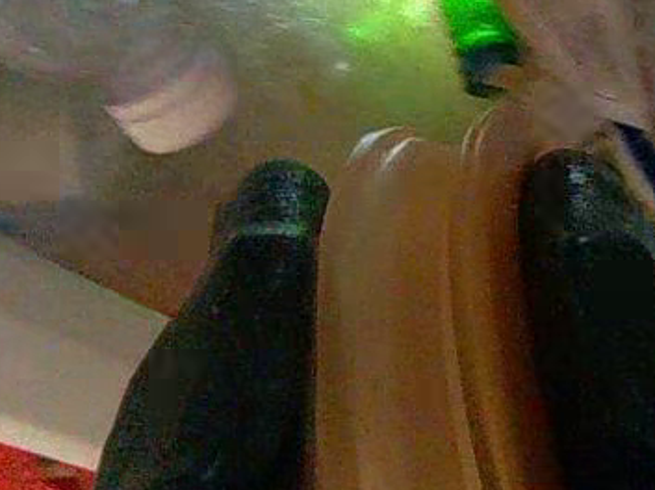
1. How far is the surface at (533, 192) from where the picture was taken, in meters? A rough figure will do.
0.08
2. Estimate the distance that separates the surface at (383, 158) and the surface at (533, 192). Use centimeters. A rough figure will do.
2
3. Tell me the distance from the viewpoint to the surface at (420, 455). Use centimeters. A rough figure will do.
7
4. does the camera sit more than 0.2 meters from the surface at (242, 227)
no
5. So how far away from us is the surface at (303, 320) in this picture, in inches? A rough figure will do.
3
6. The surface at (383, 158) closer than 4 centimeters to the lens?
no
